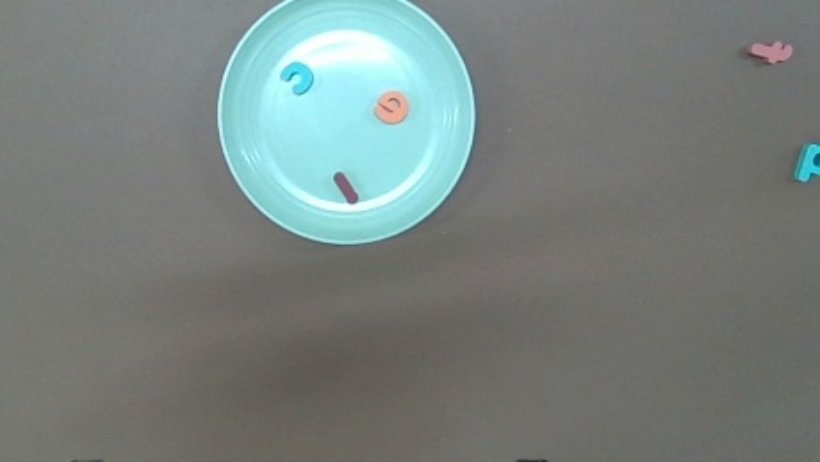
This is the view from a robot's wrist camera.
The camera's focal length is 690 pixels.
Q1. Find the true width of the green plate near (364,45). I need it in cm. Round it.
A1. 20

